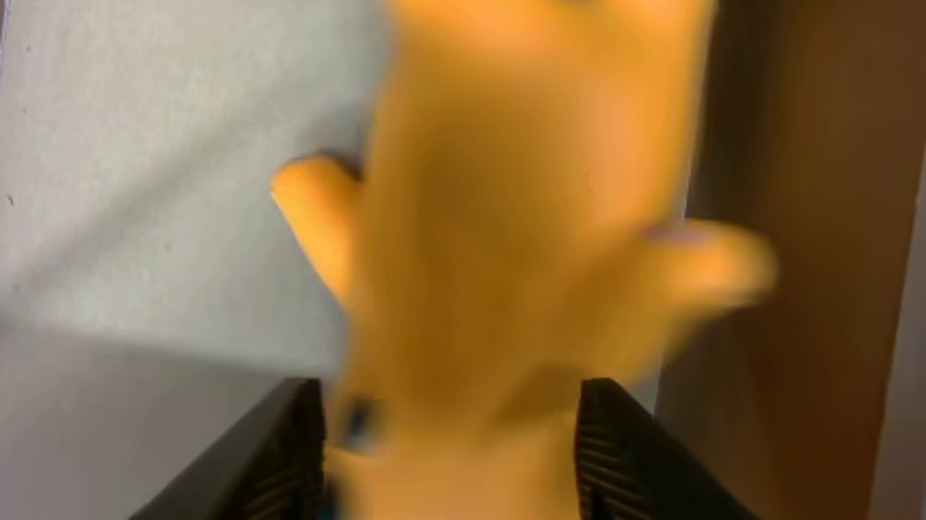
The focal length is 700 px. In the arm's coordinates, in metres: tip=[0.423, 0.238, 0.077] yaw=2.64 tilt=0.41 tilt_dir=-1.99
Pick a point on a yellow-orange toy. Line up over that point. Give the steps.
Yellow-orange toy: pixel (521, 275)
Going straight down, the gripper lands at: (439, 379)
Gap right in the image ~ 0.012 m
Gap up in the image ~ 0.017 m
Image right, in the arm's axes = (cos(yaw), sin(yaw)) = (cos(2.64), sin(2.64)) = (-0.877, 0.481)
Image up, in the arm's axes = (-sin(yaw), cos(yaw)) = (-0.481, -0.877)
Move = gap right * image right + gap up * image up = 0.012 * (-0.877, 0.481) + 0.017 * (-0.481, -0.877) = (-0.019, -0.009) m
New position = tip + move = (0.423, 0.238) + (-0.019, -0.009) = (0.404, 0.229) m
Distance to move = sqrt((-0.019)**2 + (-0.009)**2) = 0.021 m
Lined up before the move (within 0.02 m)? 0.021 >= 0.02, so no
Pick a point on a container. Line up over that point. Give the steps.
Container: pixel (70, 18)
Going straight down, the gripper lands at: (439, 379)
Gap right in the image ~ -0.101 m
Gap up in the image ~ 0.071 m
Image right, in the arm's axes = (cos(yaw), sin(yaw)) = (cos(2.64), sin(2.64)) = (-0.877, 0.481)
Image up, in the arm's axes = (-sin(yaw), cos(yaw)) = (-0.481, -0.877)
Move = gap right * image right + gap up * image up = -0.101 * (-0.877, 0.481) + 0.071 * (-0.481, -0.877) = (0.054, -0.111) m
New position = tip + move = (0.423, 0.238) + (0.054, -0.111) = (0.477, 0.127) m
Distance to move = sqrt(0.054**2 + (-0.111)**2) = 0.123 m
Lined up before the move (within 0.02 m)? 0.123 >= 0.02, so no
